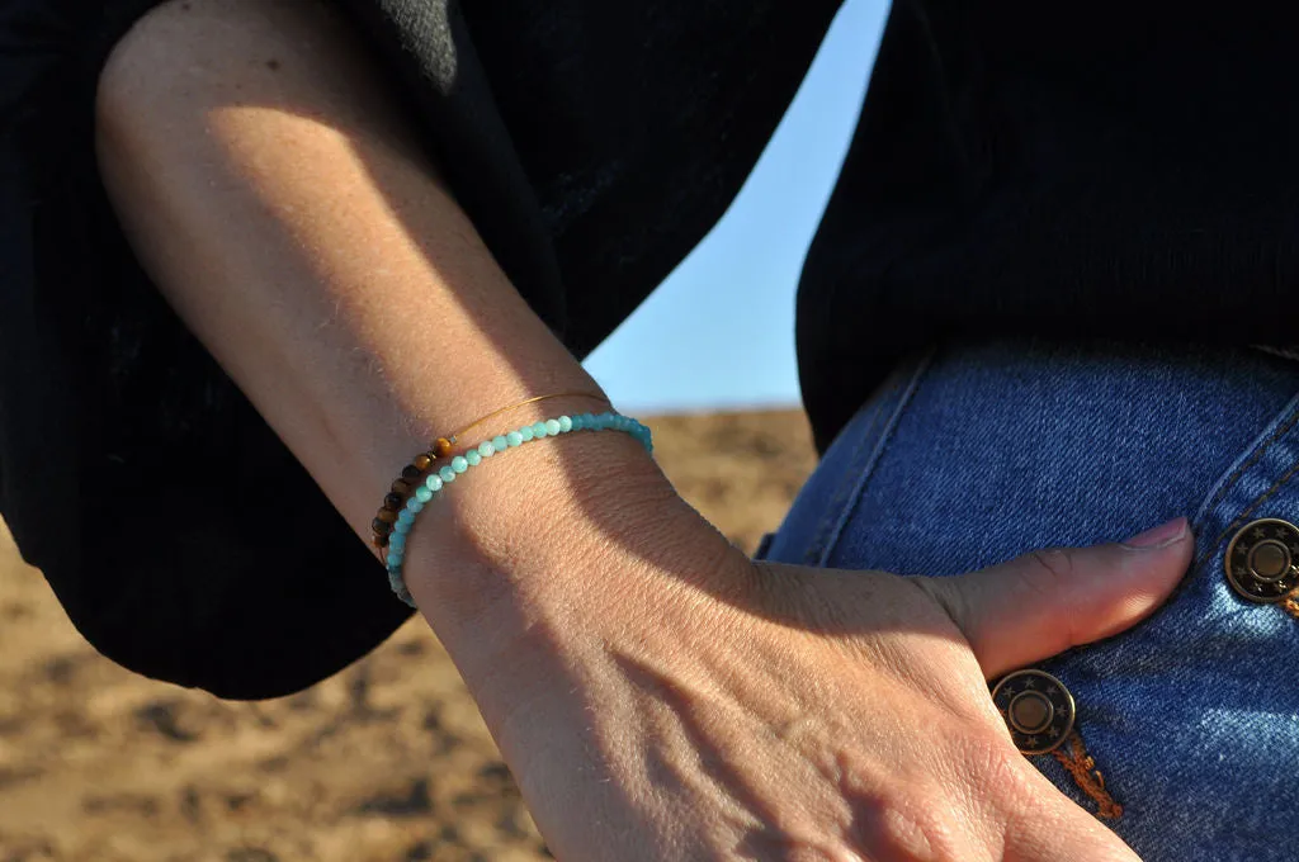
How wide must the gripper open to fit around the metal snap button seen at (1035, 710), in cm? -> 1.8 cm.
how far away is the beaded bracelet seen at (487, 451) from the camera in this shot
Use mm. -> 380 mm.
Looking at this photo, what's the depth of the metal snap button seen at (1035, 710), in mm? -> 394 mm.
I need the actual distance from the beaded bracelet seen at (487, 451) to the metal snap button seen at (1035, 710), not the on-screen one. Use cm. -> 12.3 cm.
